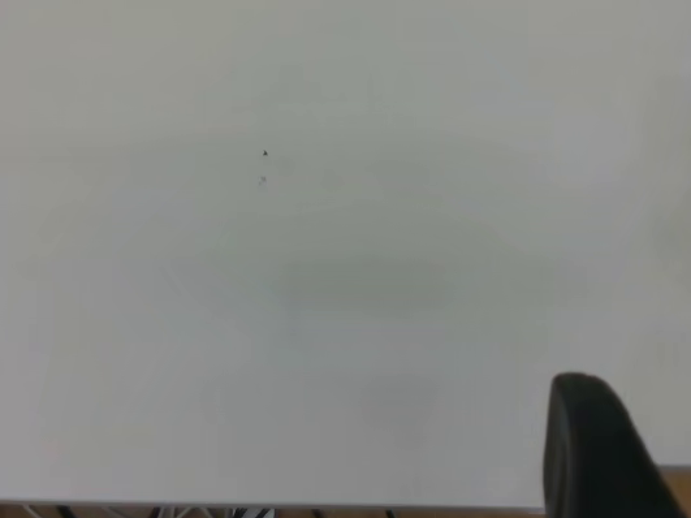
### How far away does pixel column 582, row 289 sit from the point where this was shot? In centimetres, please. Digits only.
50.1

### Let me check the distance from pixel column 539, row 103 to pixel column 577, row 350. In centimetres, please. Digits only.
18.7

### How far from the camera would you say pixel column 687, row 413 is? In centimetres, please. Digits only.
46.3

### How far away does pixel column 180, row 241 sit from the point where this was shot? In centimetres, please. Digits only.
53.1

